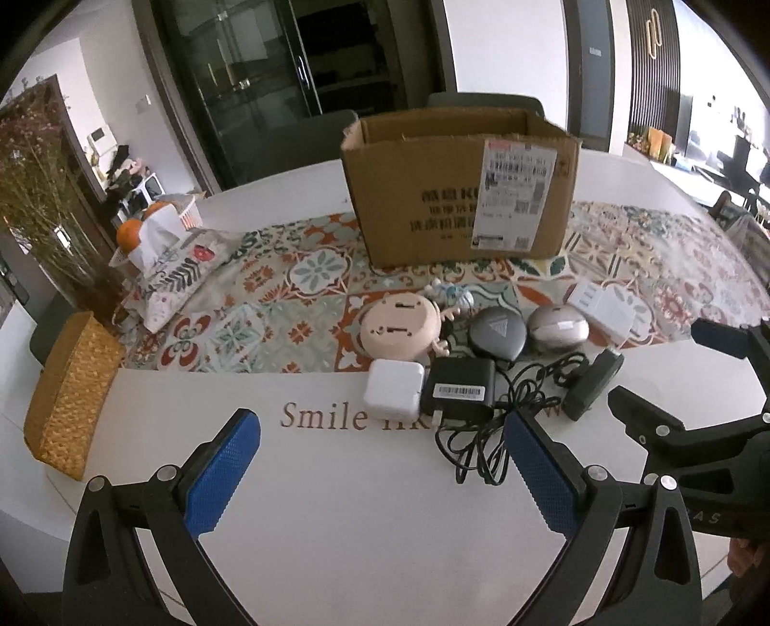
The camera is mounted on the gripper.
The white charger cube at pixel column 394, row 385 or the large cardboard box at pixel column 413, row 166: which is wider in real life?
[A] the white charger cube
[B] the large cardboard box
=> B
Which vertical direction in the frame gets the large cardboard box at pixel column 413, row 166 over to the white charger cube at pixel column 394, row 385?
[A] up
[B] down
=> B
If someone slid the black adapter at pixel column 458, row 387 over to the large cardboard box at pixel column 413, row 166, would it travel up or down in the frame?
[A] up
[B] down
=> A
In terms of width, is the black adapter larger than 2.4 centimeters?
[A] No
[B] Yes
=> B
